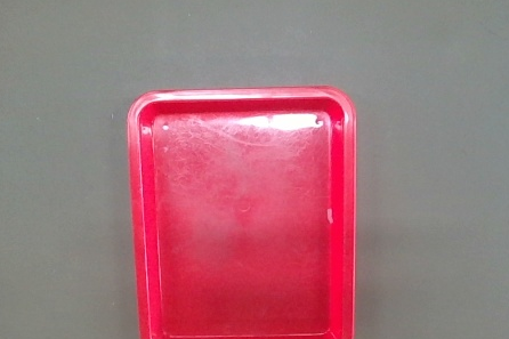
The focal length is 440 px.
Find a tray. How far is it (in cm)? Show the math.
Location: (242, 174)
Edges: (134, 227), (354, 223)
Size in the image = √((354 − 134)² + (227 − 223)²) = 220 px
Physical size ≈ 26.4 cm
Depth = focal length × physical size / size in the image = 440 × 26.4 / 220 = 52.8 cm
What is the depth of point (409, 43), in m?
0.52
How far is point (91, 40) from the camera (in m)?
0.53
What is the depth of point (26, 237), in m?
0.57
